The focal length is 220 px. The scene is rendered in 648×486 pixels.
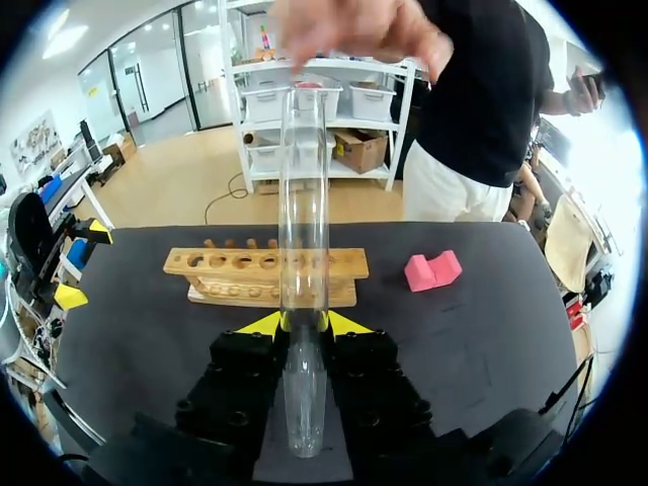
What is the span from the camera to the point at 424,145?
414 mm

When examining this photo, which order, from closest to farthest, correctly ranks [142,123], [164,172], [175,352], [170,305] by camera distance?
[175,352]
[170,305]
[164,172]
[142,123]

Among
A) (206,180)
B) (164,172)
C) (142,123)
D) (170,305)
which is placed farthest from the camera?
(142,123)

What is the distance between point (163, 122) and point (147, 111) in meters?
0.454

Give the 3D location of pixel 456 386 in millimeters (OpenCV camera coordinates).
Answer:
(198, 205, 183)

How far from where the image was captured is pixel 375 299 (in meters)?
0.284

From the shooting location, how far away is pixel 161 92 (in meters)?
2.399

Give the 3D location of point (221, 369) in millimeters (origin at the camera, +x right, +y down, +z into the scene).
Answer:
(-34, 51, 64)

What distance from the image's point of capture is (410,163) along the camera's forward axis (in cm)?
47.9

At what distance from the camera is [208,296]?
0.890ft

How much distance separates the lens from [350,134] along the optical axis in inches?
56.06

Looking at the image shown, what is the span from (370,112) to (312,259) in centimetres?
143.8

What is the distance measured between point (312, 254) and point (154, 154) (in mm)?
3551

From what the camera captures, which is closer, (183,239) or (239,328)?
(239,328)

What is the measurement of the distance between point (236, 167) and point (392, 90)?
1.567 m

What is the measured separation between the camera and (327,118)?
1.214m

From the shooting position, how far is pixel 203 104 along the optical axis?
259.3 cm

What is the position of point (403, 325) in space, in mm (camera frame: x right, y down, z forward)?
(128, 124, 255)

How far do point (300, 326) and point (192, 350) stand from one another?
0.766 ft

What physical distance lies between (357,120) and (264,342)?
4.746 feet

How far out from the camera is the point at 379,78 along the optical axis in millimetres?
1352

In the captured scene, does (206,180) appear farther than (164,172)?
No

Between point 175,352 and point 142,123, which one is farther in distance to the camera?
point 142,123
